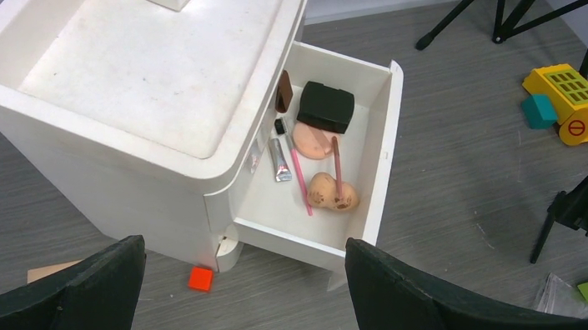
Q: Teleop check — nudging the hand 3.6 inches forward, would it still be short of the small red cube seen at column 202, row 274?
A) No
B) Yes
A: B
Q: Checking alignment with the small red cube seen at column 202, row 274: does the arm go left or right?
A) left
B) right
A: A
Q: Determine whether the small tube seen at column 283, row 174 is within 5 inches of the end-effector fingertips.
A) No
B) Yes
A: A
